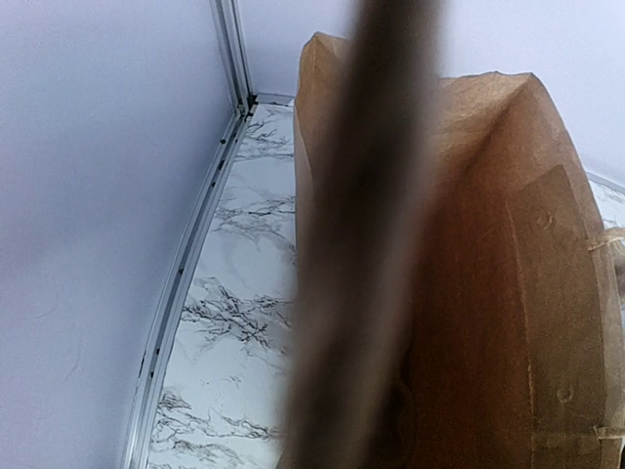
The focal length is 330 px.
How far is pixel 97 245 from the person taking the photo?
11.30 inches

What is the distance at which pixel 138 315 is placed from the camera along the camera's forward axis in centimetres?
38.3

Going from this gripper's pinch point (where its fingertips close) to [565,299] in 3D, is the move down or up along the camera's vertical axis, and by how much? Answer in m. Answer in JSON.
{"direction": "up", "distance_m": 0.029}

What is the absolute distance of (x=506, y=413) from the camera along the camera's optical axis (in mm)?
131

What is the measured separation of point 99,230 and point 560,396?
0.38 metres

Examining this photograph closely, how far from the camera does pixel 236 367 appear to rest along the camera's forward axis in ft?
1.19

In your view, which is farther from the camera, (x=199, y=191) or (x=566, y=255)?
(x=199, y=191)

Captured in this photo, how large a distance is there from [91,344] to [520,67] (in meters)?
0.66

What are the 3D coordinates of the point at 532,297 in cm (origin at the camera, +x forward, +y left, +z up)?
(13.0, -10.0, -2.6)

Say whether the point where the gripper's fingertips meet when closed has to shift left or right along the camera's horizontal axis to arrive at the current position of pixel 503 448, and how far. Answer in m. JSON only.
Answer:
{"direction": "right", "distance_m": 0.092}

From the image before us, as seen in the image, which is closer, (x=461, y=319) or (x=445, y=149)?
(x=445, y=149)

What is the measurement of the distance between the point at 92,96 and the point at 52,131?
0.06m

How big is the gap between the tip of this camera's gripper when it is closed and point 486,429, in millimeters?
118

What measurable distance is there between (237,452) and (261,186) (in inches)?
13.80

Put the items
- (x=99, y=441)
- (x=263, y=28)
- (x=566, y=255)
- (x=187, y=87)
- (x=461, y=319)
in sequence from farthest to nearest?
(x=263, y=28) > (x=187, y=87) > (x=99, y=441) > (x=461, y=319) > (x=566, y=255)

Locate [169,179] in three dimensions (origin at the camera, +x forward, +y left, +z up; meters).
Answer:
(0.409, 0.200, 0.083)

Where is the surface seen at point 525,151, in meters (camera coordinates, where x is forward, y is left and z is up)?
(0.138, -0.103, 0.044)

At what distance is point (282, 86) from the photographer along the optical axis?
0.53 m

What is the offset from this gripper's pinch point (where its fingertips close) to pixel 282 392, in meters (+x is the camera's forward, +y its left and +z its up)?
(0.259, 0.042, -0.121)

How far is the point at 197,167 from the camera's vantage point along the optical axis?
1.583 ft

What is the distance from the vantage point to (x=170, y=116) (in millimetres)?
372

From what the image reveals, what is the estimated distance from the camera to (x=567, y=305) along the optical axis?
0.353 ft

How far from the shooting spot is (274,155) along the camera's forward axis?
0.48 meters

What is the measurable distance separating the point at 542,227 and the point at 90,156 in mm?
346

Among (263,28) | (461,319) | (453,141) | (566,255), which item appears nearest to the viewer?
(566,255)

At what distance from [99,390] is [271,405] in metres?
0.21

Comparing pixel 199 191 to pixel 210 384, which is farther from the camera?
pixel 199 191
